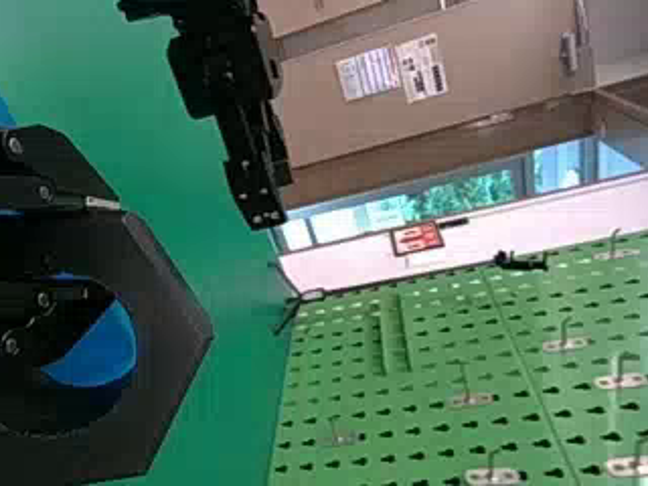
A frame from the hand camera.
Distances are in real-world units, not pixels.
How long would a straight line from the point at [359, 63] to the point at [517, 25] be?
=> approximately 0.76 meters
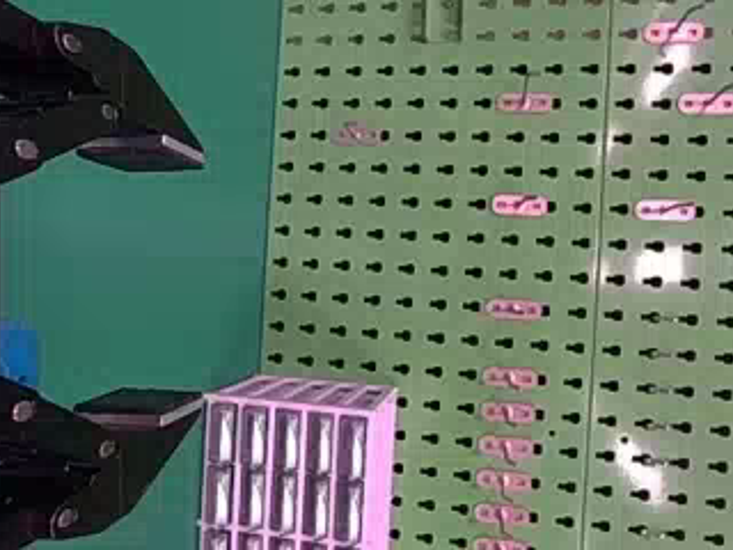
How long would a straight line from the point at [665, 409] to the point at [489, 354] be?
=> approximately 0.25 meters
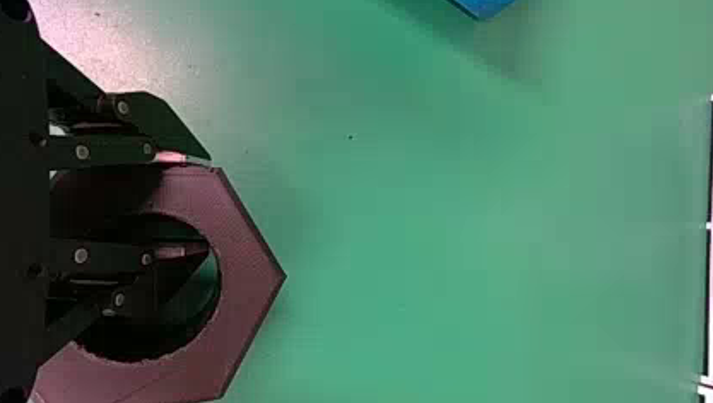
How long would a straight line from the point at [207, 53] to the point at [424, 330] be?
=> approximately 0.21 meters
